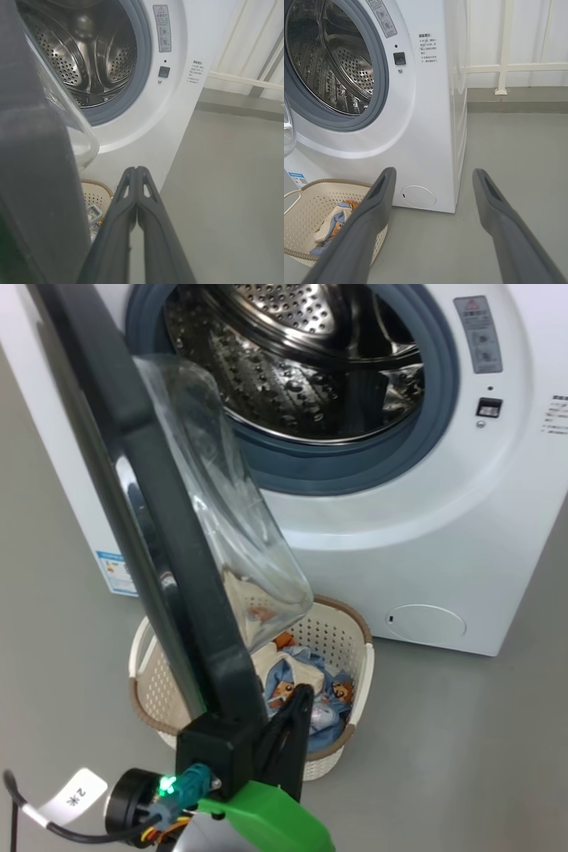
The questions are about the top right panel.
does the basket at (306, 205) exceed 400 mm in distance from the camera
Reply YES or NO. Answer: YES
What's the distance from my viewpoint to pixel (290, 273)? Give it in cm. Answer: 49.5
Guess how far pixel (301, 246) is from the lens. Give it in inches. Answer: 21.2
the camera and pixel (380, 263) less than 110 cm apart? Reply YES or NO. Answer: YES
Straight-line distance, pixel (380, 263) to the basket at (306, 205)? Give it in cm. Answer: 27.8
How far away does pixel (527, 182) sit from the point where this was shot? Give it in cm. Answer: 65.4
